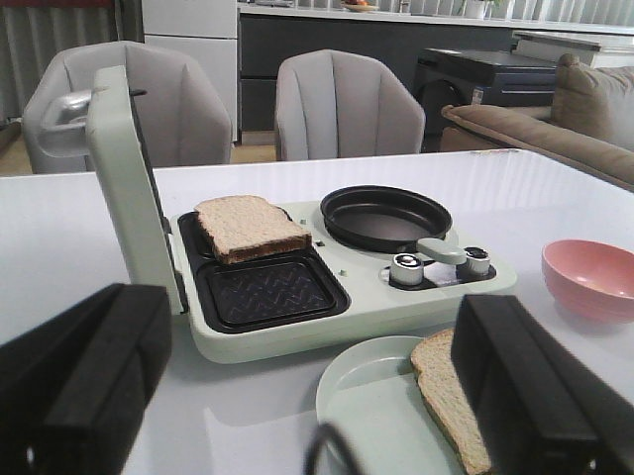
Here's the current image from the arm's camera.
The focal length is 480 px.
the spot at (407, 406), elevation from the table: 0 mm
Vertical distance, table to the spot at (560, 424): 269 mm
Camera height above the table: 323 mm
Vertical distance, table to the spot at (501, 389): 263 mm
